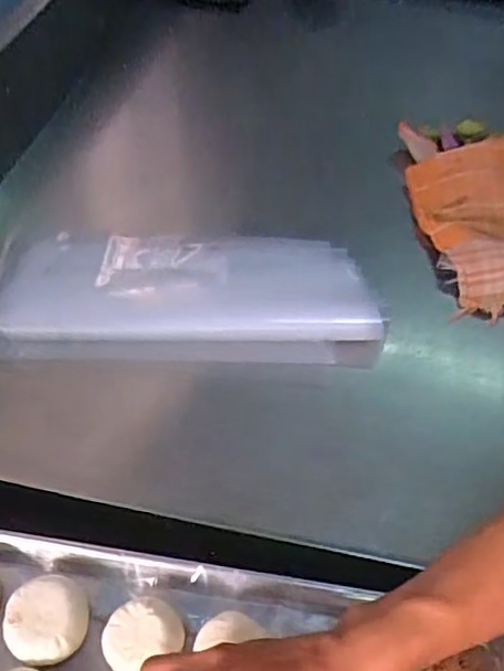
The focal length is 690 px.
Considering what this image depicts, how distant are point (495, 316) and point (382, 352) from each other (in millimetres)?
151

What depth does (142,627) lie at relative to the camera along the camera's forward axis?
0.446 metres

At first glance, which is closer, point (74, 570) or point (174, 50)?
point (74, 570)

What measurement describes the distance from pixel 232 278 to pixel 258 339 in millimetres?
81

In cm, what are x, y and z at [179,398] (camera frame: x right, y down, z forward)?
(-6.7, 6.2, 63.8)

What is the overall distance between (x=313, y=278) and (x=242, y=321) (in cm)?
9.1

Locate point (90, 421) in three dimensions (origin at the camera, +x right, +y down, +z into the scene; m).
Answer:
(-0.147, 0.081, 0.627)

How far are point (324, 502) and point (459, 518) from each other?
11.8cm

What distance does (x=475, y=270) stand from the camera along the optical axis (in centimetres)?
78.0

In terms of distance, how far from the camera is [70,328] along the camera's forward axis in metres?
0.687

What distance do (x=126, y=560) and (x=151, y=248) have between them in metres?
0.388

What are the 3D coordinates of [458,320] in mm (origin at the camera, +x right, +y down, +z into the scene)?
(225, -13, 754)

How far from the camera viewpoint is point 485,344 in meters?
0.733

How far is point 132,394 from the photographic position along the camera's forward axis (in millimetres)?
643

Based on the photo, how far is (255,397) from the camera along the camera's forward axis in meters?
0.640

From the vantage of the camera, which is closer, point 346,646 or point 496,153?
point 346,646

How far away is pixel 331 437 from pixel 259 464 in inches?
2.96

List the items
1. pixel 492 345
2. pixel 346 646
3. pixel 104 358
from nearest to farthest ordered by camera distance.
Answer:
pixel 346 646 < pixel 104 358 < pixel 492 345

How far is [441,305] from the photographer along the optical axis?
76.7cm

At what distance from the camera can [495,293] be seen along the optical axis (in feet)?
2.512

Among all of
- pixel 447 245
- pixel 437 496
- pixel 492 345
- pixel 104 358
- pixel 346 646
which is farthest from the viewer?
pixel 447 245

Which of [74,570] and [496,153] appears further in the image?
[496,153]

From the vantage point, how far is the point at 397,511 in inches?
22.51
